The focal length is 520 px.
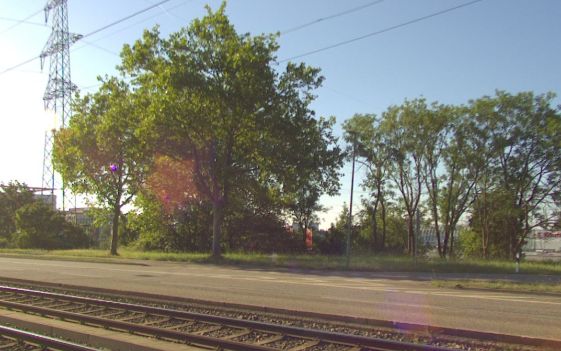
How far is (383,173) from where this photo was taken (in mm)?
48461

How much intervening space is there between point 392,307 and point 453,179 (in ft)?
153

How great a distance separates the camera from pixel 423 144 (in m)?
49.3

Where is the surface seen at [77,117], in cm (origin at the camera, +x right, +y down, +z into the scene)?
(-1402, -395, 3516)

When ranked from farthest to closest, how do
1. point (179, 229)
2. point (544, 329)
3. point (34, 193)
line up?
point (34, 193), point (179, 229), point (544, 329)

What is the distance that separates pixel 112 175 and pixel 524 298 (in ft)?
86.8

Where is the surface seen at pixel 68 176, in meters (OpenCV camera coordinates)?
(-14.46, 0.02, 34.28)

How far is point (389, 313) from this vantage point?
10.1m

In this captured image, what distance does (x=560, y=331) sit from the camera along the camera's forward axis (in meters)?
8.59

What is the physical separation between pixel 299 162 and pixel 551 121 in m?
25.5

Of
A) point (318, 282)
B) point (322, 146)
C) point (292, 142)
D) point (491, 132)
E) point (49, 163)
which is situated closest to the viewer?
point (318, 282)

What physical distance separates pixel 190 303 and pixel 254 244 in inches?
2191

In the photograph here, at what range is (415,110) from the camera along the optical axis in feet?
163

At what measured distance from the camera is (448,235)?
53826 mm

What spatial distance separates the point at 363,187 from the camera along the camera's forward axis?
4979 centimetres

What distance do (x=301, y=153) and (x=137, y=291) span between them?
14978mm

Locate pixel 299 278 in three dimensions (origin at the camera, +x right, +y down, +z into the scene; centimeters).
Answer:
(70, 384, 1988)

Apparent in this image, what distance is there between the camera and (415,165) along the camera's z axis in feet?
163

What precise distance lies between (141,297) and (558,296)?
11.6 meters

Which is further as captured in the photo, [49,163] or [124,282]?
[49,163]

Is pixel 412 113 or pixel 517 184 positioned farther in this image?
pixel 412 113

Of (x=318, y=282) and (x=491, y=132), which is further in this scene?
(x=491, y=132)

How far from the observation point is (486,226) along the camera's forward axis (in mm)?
48424
